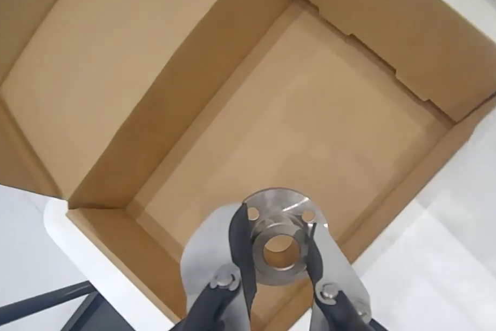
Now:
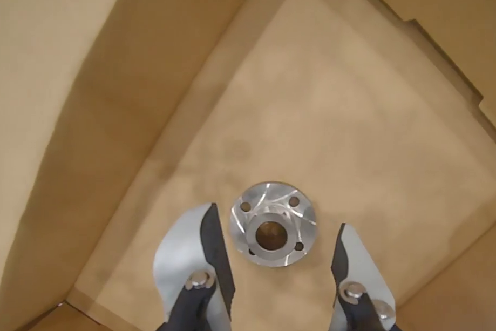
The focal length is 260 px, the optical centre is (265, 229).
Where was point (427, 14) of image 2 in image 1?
[360, 32]
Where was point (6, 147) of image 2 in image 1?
[138, 71]
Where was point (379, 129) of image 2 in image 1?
[338, 94]
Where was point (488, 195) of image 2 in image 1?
[418, 136]
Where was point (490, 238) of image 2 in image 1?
[426, 165]
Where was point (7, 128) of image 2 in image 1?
[141, 63]
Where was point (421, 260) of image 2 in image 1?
[378, 184]
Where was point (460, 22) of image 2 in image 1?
[376, 32]
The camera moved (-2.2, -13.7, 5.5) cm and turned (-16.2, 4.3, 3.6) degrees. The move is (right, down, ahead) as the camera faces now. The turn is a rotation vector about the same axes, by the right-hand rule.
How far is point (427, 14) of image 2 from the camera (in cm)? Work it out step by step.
Match in image 1: (360, 32)
Lens distortion: too large to triangulate
Depth: about 12.0 cm
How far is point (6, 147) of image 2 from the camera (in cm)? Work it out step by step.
Match in image 1: (138, 71)
Lens distortion: too large to triangulate
Depth: about 9.5 cm
